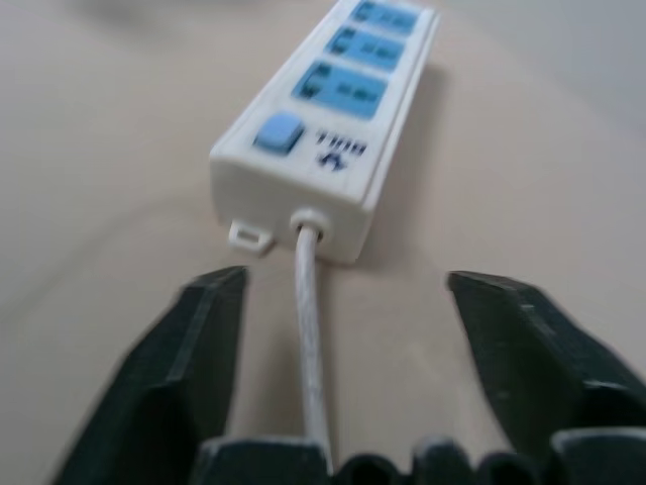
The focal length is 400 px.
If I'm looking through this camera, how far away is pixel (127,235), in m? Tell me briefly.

0.136 meters, roughly.

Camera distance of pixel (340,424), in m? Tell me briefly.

0.110 meters, roughly.

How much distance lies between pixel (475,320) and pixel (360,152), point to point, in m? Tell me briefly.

Around 0.068 meters.

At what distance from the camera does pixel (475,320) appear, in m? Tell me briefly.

Around 0.092 meters.

